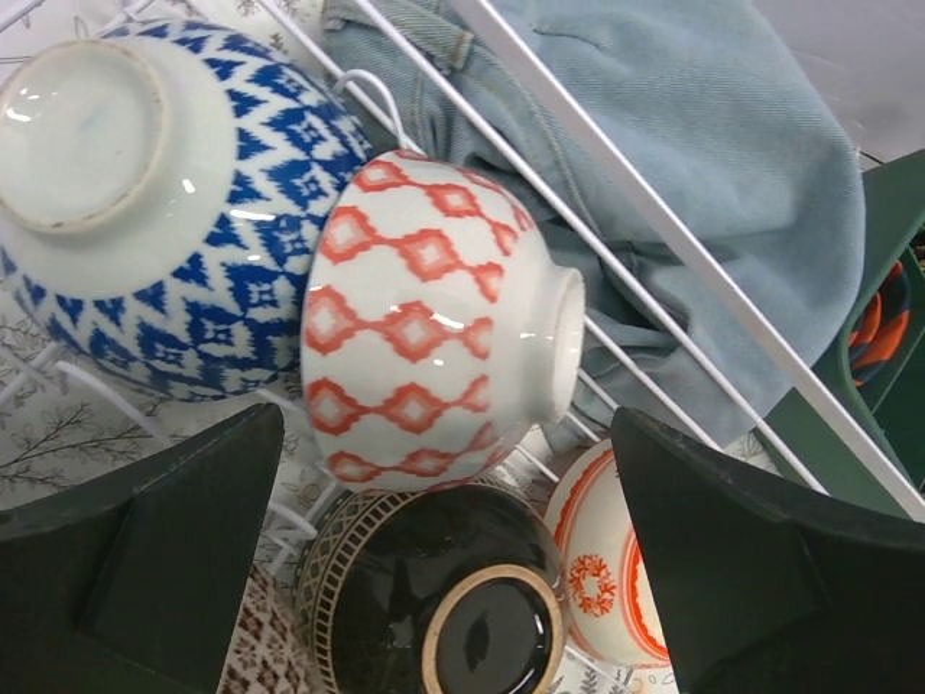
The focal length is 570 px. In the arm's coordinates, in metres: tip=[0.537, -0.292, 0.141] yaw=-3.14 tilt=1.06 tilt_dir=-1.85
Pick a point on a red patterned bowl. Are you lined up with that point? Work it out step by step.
Red patterned bowl: at (444, 321)
Going straight down, the gripper lands at: (445, 420)
Gap right in the picture ≈ -0.004 m
Gap up in the picture ≈ 0.025 m
Picture right, in the arm's axes = (cos(yaw), sin(yaw)) = (cos(-3.14), sin(-3.14)) = (-1.000, -0.002)
Picture up, in the arm's axes = (-sin(yaw), cos(yaw)) = (0.002, -1.000)
Move = gap right × picture right + gap up × picture up = -0.004 × (-1.000, -0.002) + 0.025 × (0.002, -1.000) = (0.004, -0.025) m
Target = tip + move = (0.537, -0.292) + (0.004, -0.025) = (0.541, -0.317) m
Distance to move = √(0.004² + (-0.025)²) = 0.025 m
Lined up (within 0.02 m)? 0.025 ≥ 0.02, so no
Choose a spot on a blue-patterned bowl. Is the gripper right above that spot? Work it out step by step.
Blue-patterned bowl: at (178, 166)
Going straight down, the gripper lands at: (445, 420)
Gap right in the picture ≈ -0.067 m
Gap up in the picture ≈ 0.058 m
Picture right, in the arm's axes = (cos(yaw), sin(yaw)) = (cos(-3.14), sin(-3.14)) = (-1.000, -0.002)
Picture up, in the arm's axes = (-sin(yaw), cos(yaw)) = (0.002, -1.000)
Move = gap right × picture right + gap up × picture up = -0.067 × (-1.000, -0.002) + 0.058 × (0.002, -1.000) = (0.067, -0.058) m
Target = tip + move = (0.537, -0.292) + (0.067, -0.058) = (0.604, -0.350) m
Distance to move = √(0.067² + (-0.058)²) = 0.089 m
Lined up (within 0.02 m)? 0.089 ≥ 0.02, so no
